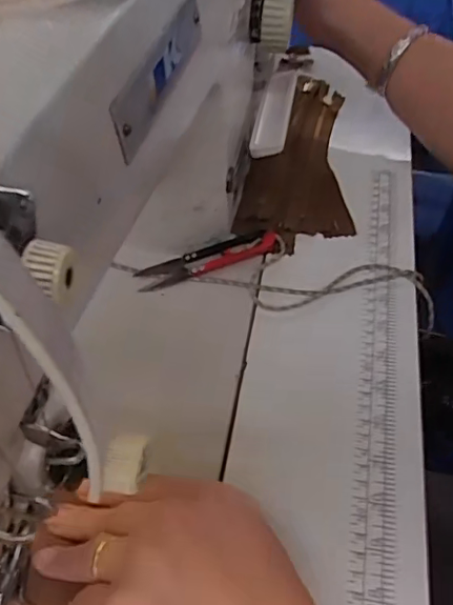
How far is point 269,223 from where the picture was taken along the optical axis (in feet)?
1.490

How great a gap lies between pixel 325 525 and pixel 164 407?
11.6cm

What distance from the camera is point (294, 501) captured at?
0.314 metres

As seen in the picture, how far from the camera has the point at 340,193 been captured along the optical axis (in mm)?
491

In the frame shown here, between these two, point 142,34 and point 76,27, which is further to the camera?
point 142,34

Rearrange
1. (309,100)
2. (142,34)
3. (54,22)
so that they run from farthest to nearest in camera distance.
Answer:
1. (309,100)
2. (142,34)
3. (54,22)

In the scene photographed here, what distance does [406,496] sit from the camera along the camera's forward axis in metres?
0.316

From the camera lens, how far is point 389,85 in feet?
1.601

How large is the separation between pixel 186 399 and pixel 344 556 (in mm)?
128

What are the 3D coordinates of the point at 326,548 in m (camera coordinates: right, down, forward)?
(0.052, 0.127, 0.296)

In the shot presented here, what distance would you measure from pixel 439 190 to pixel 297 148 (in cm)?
18.9

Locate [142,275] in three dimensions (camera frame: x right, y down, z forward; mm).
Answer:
(-60, -19, 422)

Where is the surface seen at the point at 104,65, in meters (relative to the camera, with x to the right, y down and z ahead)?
(-0.041, -0.079, 0.202)

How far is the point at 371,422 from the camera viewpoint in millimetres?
345

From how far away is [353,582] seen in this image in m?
0.285

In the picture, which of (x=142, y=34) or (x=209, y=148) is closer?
(x=142, y=34)

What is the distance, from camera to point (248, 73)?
1.553ft

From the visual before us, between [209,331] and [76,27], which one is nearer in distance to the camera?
[76,27]

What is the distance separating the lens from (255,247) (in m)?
0.438

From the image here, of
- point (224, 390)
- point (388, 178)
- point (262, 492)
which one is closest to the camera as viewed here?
point (262, 492)

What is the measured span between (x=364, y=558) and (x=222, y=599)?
10.8 centimetres

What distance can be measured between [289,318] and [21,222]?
0.271 m
